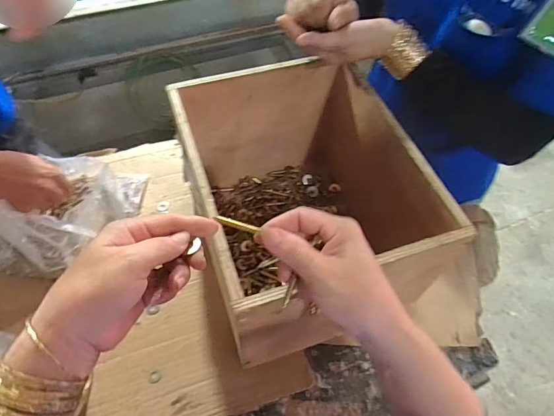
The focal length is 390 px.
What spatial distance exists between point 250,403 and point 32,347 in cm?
36.3

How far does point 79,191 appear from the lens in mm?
701

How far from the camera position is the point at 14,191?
56.2 cm

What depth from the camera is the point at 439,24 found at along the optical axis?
49.4 centimetres

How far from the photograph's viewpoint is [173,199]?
712 mm

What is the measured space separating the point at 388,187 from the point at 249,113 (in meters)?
0.237

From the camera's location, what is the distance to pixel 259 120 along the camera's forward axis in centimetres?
62.5

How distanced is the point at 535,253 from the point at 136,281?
5.813ft

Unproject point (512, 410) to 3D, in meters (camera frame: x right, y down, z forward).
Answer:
(0.801, 0.687, 1.329)

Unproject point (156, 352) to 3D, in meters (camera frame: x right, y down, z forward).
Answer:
(-0.172, 0.207, 0.560)

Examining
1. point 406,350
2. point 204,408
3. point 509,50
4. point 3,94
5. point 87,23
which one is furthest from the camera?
point 87,23

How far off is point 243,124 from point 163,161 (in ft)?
0.719

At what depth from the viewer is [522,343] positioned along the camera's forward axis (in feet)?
4.711

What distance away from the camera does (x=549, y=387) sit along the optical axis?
4.466ft

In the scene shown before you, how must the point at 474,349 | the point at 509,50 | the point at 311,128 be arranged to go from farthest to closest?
the point at 311,128
the point at 474,349
the point at 509,50

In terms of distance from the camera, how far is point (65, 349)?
0.784 feet

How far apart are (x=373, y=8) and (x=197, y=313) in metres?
0.551

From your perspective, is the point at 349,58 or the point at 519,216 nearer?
the point at 349,58

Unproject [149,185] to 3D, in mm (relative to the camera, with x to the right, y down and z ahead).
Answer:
(-238, -42, 733)

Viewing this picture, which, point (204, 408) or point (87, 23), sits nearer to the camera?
point (204, 408)

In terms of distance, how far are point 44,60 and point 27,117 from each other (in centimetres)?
60.5

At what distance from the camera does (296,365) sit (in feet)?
1.815
